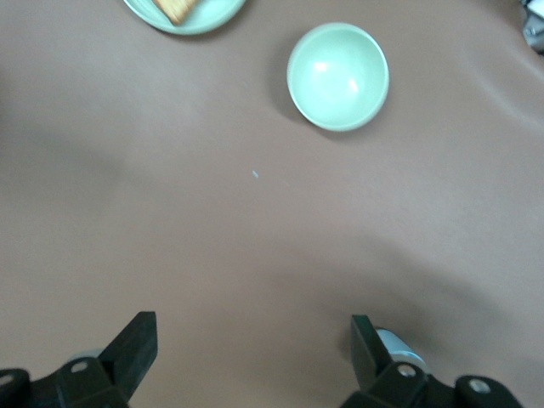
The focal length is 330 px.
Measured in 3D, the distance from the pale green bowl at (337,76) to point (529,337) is 0.549 meters.
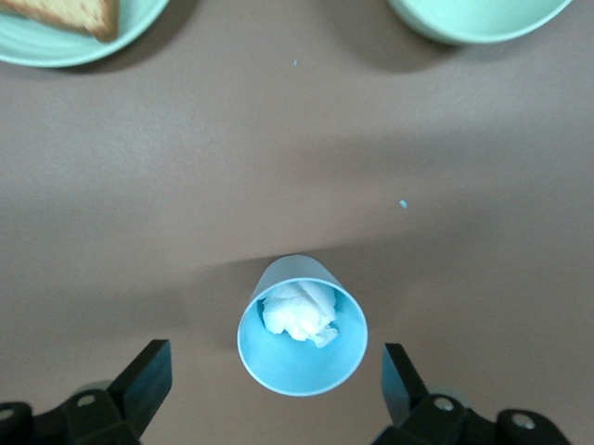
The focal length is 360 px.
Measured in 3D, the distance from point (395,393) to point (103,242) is 0.241 meters.
